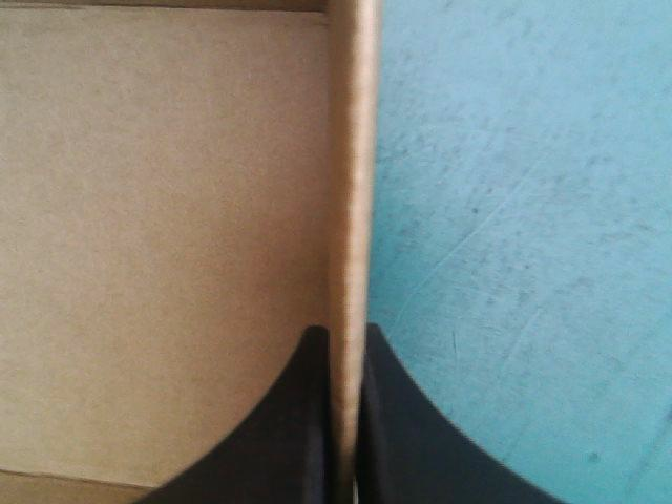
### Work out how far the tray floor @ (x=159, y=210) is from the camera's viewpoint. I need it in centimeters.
17.5 cm

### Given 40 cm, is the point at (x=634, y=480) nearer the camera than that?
yes

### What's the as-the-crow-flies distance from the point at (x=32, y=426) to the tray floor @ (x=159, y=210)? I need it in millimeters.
98 mm

